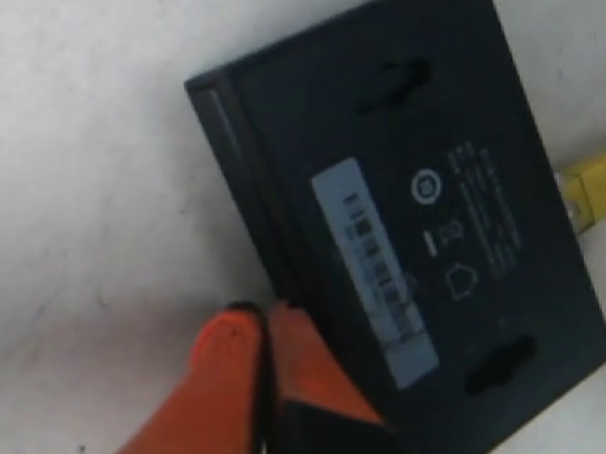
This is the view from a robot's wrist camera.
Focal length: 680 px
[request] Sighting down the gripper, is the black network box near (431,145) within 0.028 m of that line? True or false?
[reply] false
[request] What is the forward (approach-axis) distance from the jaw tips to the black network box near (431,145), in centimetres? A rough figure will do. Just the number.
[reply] 1
